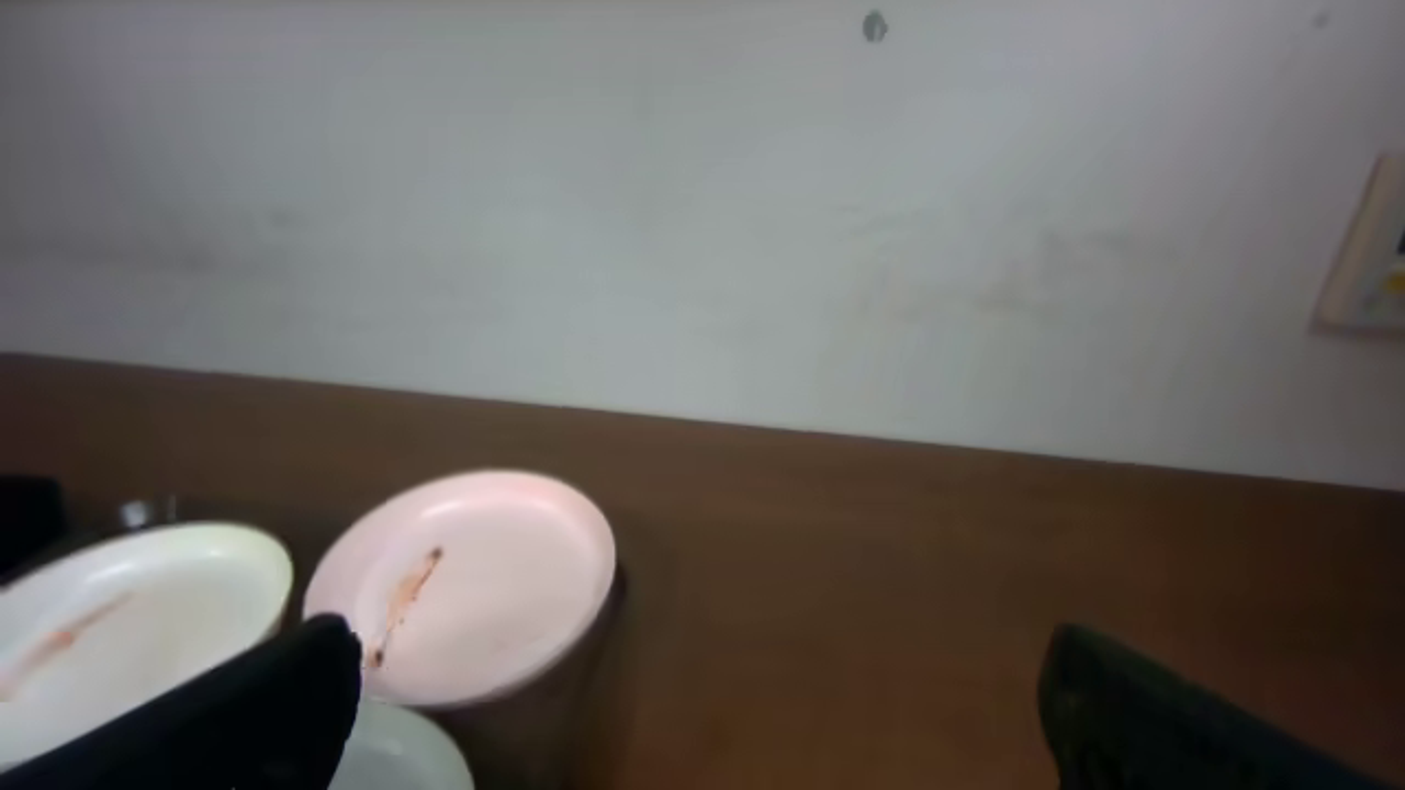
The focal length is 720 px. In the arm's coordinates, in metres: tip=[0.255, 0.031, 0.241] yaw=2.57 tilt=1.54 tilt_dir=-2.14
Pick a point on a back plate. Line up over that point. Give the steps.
Back plate: pixel (468, 580)
Spot straight below the gripper: below the image
Error right in the image ≈ -0.152 m
Error up in the image ≈ 0.288 m
Image right, in the arm's axes = (cos(yaw), sin(yaw)) = (cos(2.57), sin(2.57)) = (-0.841, 0.541)
Image up, in the arm's axes = (-sin(yaw), cos(yaw)) = (-0.541, -0.841)
Move = error right · image right + error up · image up = -0.152 · (-0.841, 0.541) + 0.288 · (-0.541, -0.841) = (-0.028, -0.324) m
Target = tip + move = (0.255, 0.031) + (-0.028, -0.324) = (0.227, -0.293) m
Length of the move = √((-0.028)² + (-0.324)²) = 0.325 m
Lined up before moving (within 0.02 m)? 0.325 ≥ 0.02, so no
